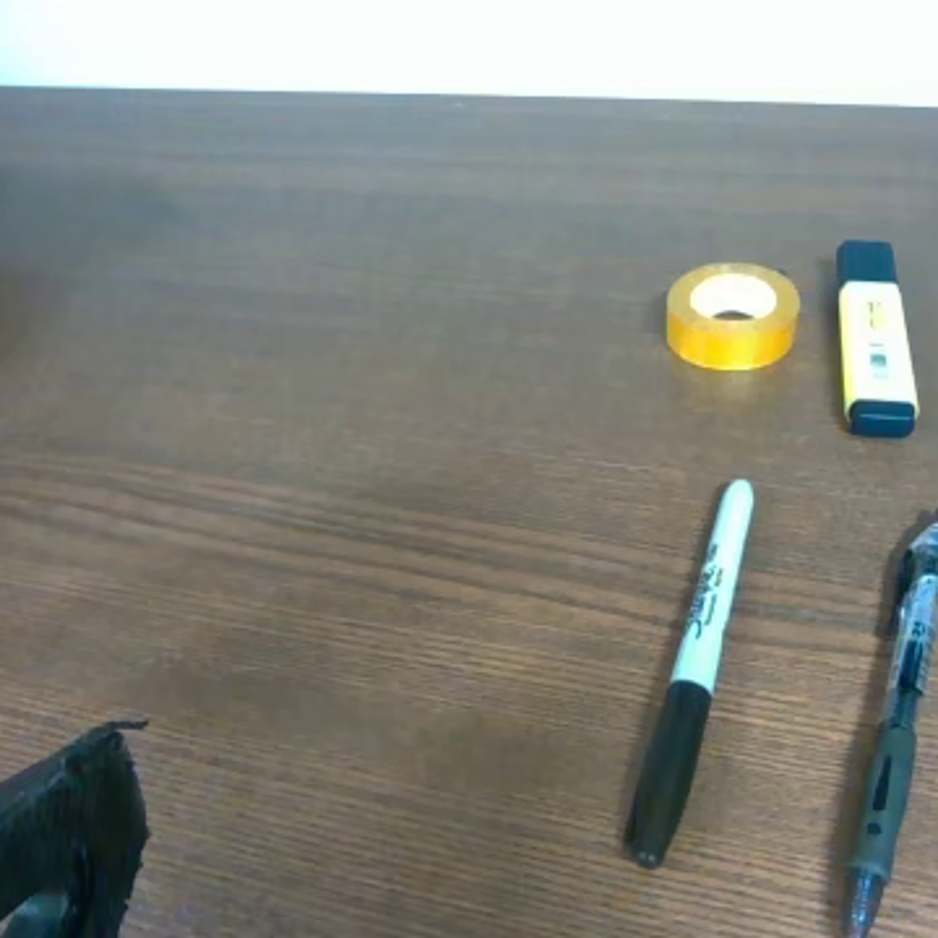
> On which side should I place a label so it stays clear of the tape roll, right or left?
Left.
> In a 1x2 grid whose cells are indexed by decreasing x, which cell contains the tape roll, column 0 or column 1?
Column 0.
